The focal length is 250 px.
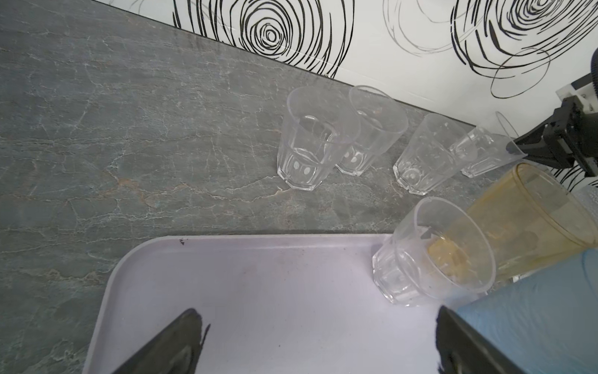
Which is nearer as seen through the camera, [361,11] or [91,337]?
[91,337]

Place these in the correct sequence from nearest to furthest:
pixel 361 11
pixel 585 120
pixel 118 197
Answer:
pixel 118 197 < pixel 585 120 < pixel 361 11

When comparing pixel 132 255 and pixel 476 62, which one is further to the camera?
pixel 476 62

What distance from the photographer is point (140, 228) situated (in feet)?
0.768

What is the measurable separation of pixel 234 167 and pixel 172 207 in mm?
77

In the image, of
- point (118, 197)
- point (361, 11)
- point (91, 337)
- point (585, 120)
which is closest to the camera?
point (91, 337)

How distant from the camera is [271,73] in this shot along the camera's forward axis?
1.400 ft

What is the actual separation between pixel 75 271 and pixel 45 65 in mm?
238

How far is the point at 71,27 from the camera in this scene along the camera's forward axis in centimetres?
34.4

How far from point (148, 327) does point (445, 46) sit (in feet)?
2.029

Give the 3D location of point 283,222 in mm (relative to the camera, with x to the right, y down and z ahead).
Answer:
(-16, 36, 279)

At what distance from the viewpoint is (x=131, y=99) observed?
0.308m

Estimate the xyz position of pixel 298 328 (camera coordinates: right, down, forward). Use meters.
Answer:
(0.001, 0.115, 0.224)

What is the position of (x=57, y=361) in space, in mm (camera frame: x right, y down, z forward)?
(-153, 104, 177)

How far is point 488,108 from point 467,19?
24.1cm

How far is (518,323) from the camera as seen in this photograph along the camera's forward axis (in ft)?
0.641

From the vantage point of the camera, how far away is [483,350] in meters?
0.067

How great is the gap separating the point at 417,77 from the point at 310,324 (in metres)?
0.522

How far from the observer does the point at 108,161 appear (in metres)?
0.260

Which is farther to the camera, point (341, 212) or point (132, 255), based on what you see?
point (341, 212)

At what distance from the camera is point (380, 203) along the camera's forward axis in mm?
342

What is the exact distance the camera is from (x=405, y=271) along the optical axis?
222 millimetres

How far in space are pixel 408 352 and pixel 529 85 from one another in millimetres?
653
